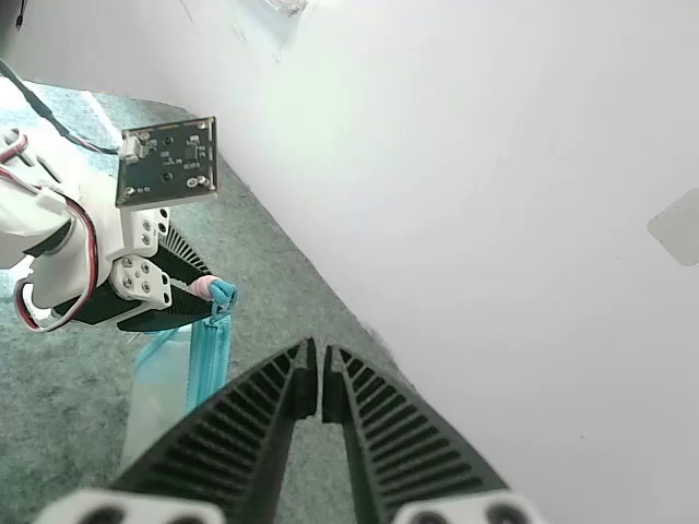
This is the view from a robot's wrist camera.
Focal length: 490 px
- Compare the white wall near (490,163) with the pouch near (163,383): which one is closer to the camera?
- The pouch
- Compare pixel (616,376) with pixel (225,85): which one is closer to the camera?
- Pixel (616,376)
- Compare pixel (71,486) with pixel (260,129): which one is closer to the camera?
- Pixel (71,486)
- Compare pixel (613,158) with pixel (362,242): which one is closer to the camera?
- Pixel (613,158)
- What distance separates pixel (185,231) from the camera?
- 60 centimeters
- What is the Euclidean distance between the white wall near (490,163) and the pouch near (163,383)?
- 41 centimeters
